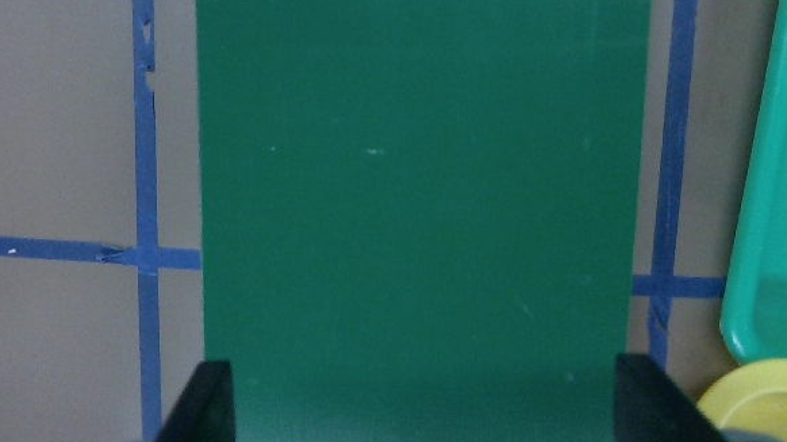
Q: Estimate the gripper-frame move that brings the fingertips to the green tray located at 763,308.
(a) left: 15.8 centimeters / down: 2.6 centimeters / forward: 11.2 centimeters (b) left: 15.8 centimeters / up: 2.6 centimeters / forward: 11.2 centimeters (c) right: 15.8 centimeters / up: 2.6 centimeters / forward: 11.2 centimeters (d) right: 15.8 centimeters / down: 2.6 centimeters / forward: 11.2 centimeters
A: d
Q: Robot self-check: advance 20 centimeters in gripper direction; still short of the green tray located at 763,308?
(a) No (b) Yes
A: a
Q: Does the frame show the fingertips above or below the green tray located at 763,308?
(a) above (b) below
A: b
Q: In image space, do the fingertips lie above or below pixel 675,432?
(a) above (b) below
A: a
